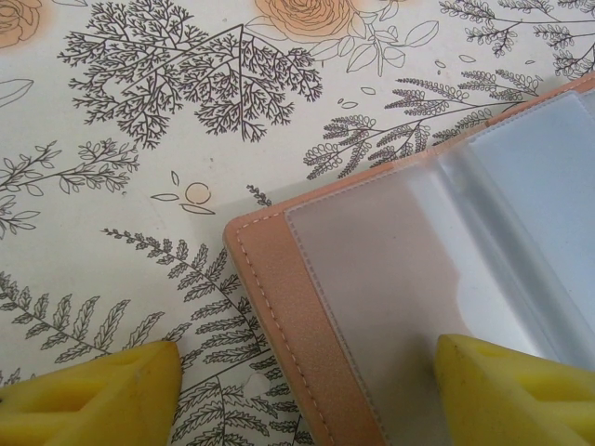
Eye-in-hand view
Of the two, point [4, 219] and point [109, 432], the one nearest the camera is point [109, 432].
From point [156, 71] to point [233, 320] it is 8.6 centimetres.
The straight-line distance between point [395, 192] and point [265, 168] is 4.2 centimetres.
Relative to the camera, point [175, 99] sits at a depth of 11.9 centimetres.
By my estimate, point [156, 71] is 12.1 centimetres from the camera.
The distance between the camera and point [233, 320] comes out to 10.2 centimetres.
